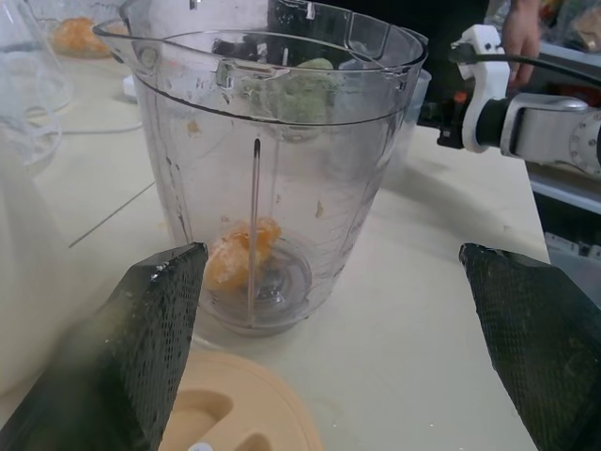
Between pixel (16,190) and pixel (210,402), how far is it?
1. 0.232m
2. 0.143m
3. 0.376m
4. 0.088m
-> 2
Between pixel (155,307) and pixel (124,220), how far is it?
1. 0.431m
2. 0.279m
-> 2
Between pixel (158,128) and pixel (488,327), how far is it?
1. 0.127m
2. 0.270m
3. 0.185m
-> 1
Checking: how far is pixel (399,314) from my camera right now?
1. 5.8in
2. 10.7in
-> 2
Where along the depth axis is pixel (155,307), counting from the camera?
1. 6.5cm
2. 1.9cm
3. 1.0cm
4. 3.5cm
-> 1
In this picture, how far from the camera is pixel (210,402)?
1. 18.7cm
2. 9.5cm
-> 1
